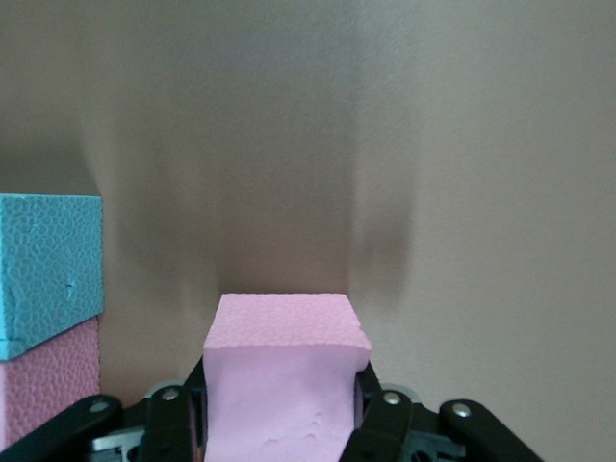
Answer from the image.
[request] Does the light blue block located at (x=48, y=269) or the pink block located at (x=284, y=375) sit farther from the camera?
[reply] The light blue block is the more distant one.
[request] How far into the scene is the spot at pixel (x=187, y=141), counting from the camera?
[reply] It's 0.181 m away.
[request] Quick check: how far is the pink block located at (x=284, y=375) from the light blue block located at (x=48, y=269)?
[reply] 0.108 m
